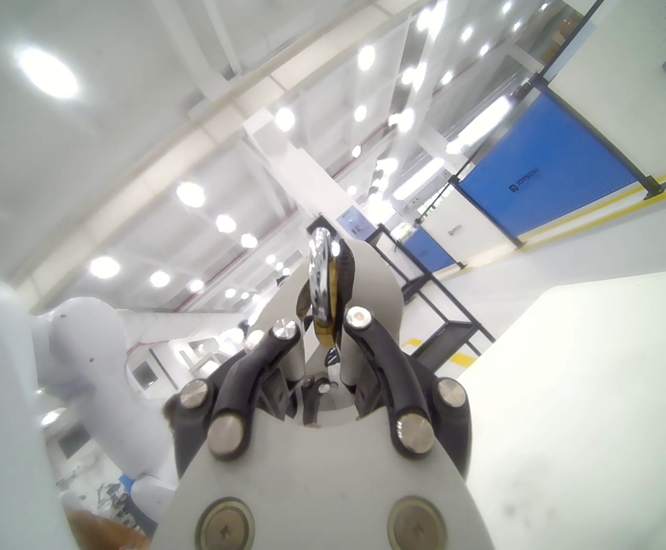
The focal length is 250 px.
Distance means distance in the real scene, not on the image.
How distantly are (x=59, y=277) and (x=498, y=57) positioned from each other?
7366 millimetres

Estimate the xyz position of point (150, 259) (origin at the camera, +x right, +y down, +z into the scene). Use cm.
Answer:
(-254.8, -6.6, 355.0)

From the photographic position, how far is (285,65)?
2.506 meters

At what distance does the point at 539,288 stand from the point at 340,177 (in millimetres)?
3773

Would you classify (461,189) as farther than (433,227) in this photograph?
No

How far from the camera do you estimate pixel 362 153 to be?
478.3cm

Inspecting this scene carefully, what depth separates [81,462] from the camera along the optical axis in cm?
370.0

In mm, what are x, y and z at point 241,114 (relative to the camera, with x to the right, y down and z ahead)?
(-849, -1483, 2451)

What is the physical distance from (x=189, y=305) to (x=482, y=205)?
530.7cm

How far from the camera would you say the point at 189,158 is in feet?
7.917

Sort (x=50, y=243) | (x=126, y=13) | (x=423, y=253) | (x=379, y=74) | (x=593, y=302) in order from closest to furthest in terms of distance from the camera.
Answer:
(x=593, y=302)
(x=126, y=13)
(x=50, y=243)
(x=379, y=74)
(x=423, y=253)

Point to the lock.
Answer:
(322, 280)

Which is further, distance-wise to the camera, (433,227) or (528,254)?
(433,227)

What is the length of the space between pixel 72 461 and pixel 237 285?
410.7 cm

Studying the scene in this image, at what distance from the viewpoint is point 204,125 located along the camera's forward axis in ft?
8.061

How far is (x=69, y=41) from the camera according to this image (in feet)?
4.969

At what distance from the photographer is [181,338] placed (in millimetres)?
5098

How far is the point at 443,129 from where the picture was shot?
528.8 cm
